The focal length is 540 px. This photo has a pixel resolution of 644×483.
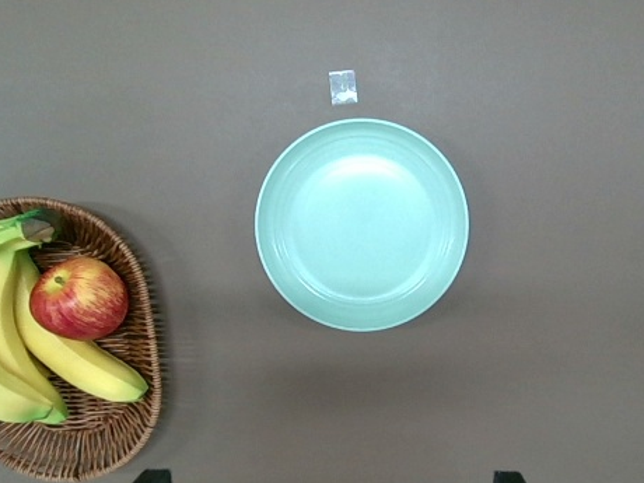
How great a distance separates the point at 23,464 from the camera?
1.792 feet

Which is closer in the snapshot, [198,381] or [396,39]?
[396,39]

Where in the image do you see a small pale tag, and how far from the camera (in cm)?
(342, 87), 51.6 cm

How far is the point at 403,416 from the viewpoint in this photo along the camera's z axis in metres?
0.54

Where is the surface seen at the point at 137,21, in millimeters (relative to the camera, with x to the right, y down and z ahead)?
(-167, -200, 525)

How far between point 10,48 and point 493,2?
447 millimetres

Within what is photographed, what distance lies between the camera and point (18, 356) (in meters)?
0.50

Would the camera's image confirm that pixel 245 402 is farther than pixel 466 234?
Yes

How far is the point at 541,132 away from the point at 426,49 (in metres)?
0.13

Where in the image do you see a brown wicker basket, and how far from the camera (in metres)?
[83, 447], 0.555 metres

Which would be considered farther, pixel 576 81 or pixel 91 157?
pixel 91 157

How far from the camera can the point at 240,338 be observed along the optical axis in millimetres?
549

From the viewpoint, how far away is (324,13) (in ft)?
1.68

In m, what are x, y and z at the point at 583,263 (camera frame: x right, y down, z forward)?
(0.258, 0.022, 0.515)

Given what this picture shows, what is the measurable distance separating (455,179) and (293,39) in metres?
0.20

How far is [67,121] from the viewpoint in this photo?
1.768ft

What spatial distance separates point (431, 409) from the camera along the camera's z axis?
0.54m

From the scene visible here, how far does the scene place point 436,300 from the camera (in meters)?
0.50

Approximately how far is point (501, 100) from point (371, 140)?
0.13 meters
